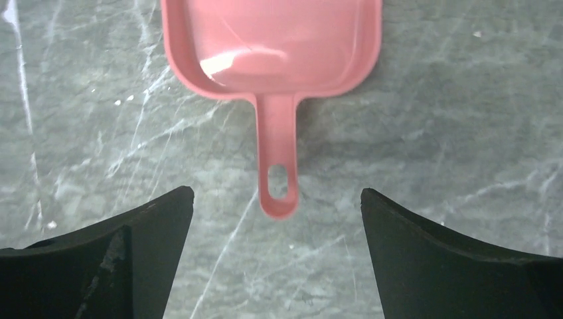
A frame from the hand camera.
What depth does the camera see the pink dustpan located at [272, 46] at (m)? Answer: 0.209
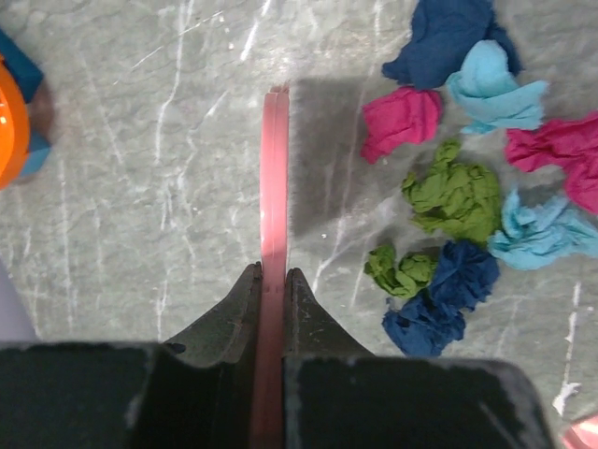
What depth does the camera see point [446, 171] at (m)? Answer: 0.225
